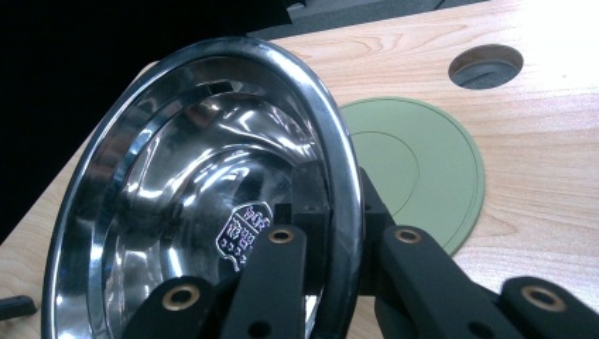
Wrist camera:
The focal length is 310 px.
- camera distance difference the round green mat at pixel 416,165 vs the bowl at pixel 205,212: 6.8 cm.
- the spot at 438,225 depth estimate: 18.3 cm.
- nearer of the spot at 389,65 and the spot at 353,14: The spot at 389,65.
- foreground pick, the spot at 452,115 vs the spot at 517,273: The spot at 517,273.
- the spot at 509,78 distance from lens: 23.7 cm.
- the spot at 543,249 camera range: 15.8 cm.
